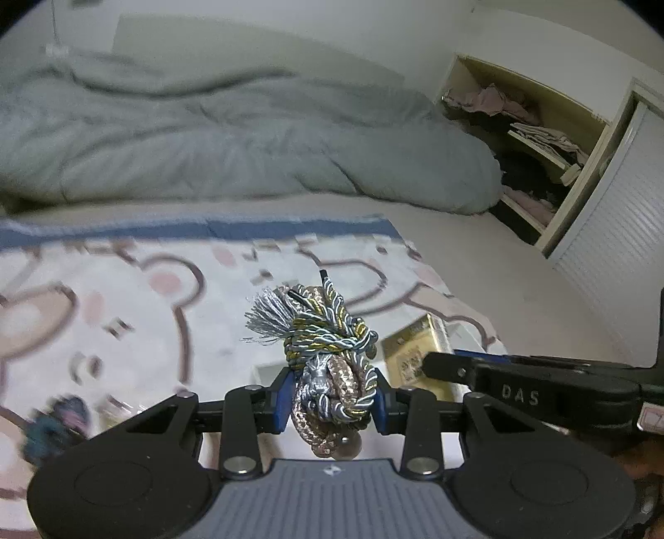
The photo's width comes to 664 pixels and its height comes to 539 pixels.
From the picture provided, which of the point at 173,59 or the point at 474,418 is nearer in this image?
the point at 474,418

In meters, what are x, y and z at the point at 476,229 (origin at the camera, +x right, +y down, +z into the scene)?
(0.481, -0.246, 0.933)

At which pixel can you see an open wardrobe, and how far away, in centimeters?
[534,140], 90.8 centimeters

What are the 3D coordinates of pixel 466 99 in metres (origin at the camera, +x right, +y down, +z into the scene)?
(0.612, -0.928, 1.089)

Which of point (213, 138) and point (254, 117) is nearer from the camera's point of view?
point (213, 138)

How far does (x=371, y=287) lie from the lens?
0.509 meters

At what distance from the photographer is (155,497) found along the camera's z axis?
0.044 metres

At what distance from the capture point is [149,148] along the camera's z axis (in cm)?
48.3

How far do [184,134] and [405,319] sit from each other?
1.924 feet

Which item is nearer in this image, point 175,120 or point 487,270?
point 175,120

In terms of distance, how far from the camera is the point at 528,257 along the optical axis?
2.977 ft

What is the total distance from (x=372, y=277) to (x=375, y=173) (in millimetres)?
392

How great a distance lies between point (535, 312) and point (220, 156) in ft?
2.750

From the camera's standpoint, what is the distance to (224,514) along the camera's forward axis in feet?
0.147

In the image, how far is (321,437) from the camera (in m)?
0.128

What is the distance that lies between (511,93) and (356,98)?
0.851 metres

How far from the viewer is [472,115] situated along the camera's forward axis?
1.080m

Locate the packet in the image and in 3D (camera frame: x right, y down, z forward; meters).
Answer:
(415, 348), at (0.059, 0.032, 0.212)

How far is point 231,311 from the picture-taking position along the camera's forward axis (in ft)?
1.258
